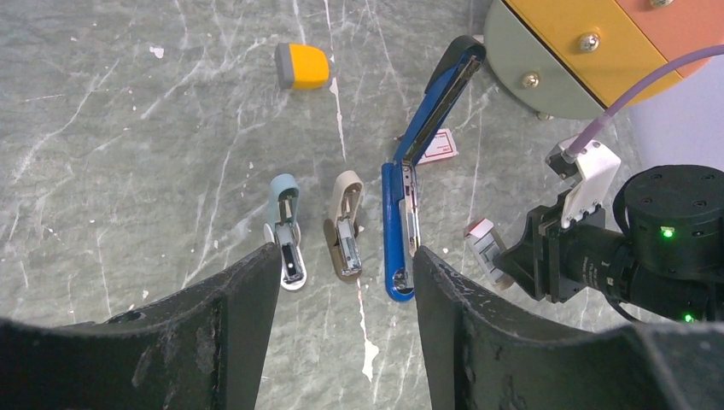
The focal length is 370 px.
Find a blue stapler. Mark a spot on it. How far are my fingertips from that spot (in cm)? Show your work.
Where the fingertips would meet: at (345, 250), depth ≈ 14.9 cm
Blue stapler: at (464, 57), depth ≈ 31.5 cm
Forward = object depth - fingertip depth = 31.5 - 14.9 = 16.6 cm
Right of the fingertips ≈ 9.4 cm
Down from the fingertips ≈ -14.6 cm
Distance = sqrt(forward^2 + right^2 + down^2) = sqrt(16.6^2 + 9.4^2 + (-14.6)^2) = 24.0 cm
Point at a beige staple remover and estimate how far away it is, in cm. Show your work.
Pixel: (340, 222)
Opposite edges: (324, 225), (357, 226)
Size in pixels = sqrt((357 - 324)^2 + (226 - 225)^2) = 33 px
Physical size ≈ 3.3 cm
Distance = focal length * physical size / size in pixels = 370 * 3.3 / 33 = 37.0 cm
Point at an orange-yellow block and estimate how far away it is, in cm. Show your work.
Pixel: (302, 64)
Opposite edges: (277, 66), (328, 66)
Size in pixels = 328 - 277 = 51 px
Physical size ≈ 5.4 cm
Distance = focal length * physical size / size in pixels = 370 * 5.4 / 51 = 39.2 cm
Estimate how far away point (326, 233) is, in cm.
37.3
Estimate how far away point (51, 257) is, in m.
0.277
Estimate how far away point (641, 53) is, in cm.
41.5
